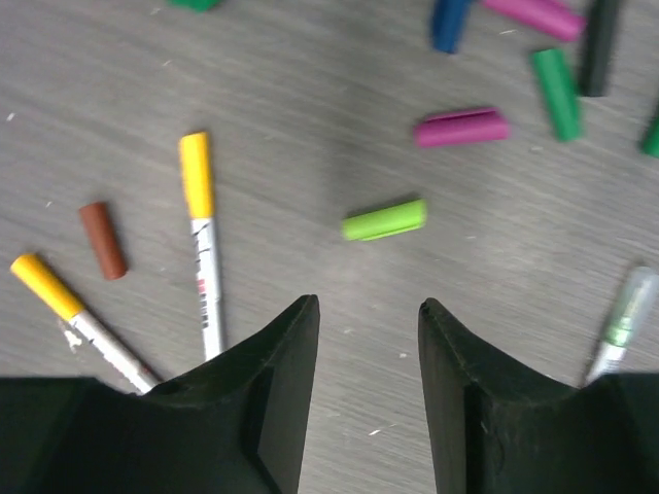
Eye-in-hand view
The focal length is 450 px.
- By how much should the gripper move forward to bring its tips level with the yellow cap seen at <29, 270>? Report lengths in inches. Tell me briefly.
- 2.6 in forward.
- How far must I translate sideways so my jaws align with the brown cap seen at <93, 213>? Report lengths in inches. Tell me briefly.
- Around 5.6 in to the left.
- remaining gripper advance to the brown cap seen at <93, 213>? Report lengths in inches. Tell me briefly.
- 3.1 in or so.
- What lateral offset separates the yellow cap seen at <29, 270> from the gripper's fingertips? Report lengths in inches. Reply in plain English.
- 7.3 in to the left to line up with the yellow cap seen at <29, 270>.
